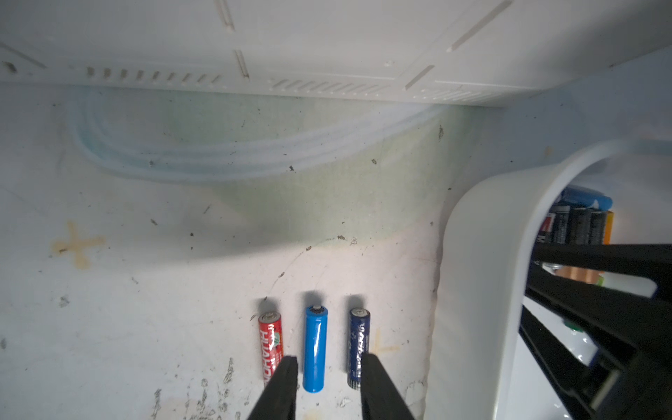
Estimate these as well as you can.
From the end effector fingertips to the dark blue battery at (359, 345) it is 5.9 cm.
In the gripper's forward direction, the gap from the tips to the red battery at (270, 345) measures 3.0 cm.
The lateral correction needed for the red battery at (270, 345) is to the left.
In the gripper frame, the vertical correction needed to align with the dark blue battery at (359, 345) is 4.3 cm down.
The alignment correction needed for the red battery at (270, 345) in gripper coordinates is 3.4 cm left and 3.3 cm down.
